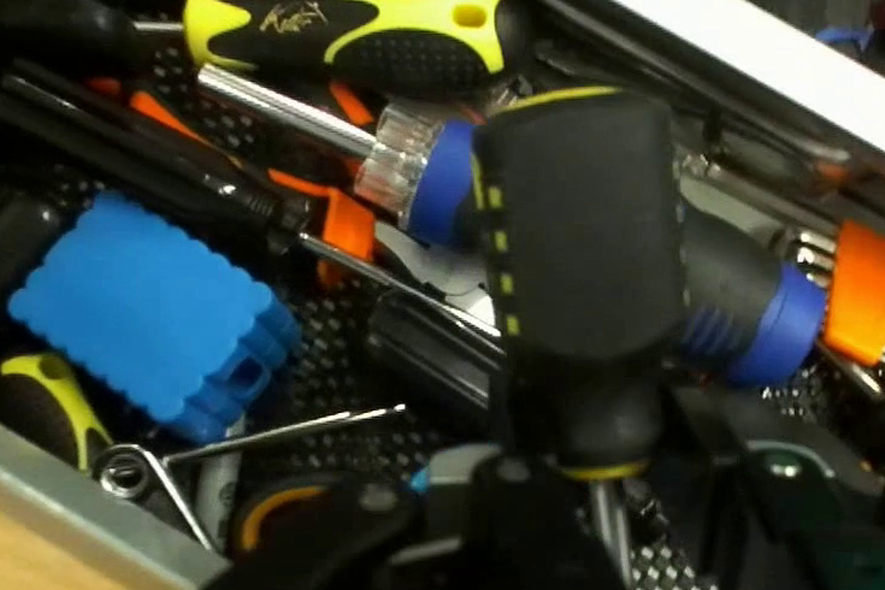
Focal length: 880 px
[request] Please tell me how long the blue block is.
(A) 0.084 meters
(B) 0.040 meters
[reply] (A)
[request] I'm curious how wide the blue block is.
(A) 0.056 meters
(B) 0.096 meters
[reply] (A)
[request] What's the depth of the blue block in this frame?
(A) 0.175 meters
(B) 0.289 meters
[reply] (B)
